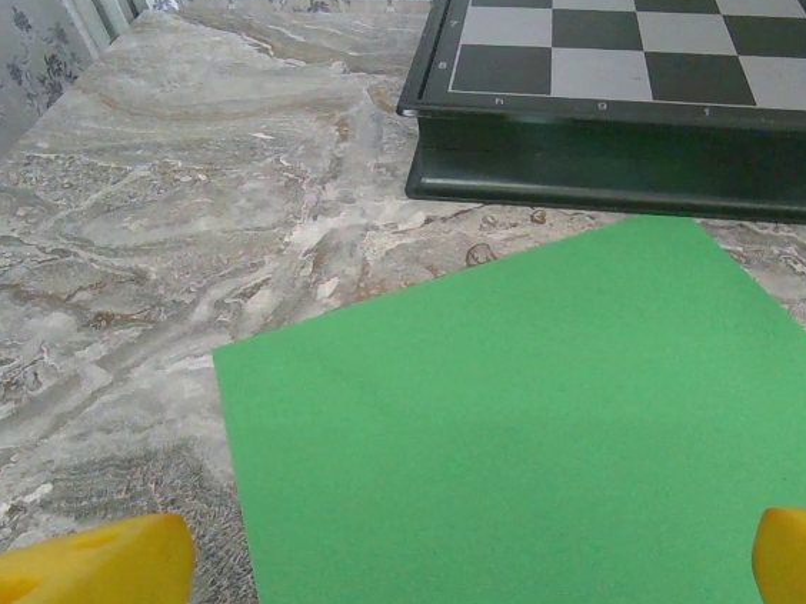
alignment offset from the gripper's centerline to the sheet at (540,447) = 22 mm to the right, 34 mm down
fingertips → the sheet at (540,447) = 83 mm
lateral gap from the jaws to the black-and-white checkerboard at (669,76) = 82 mm to the right
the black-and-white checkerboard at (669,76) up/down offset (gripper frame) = 69 mm up
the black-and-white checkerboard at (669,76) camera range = 229 mm
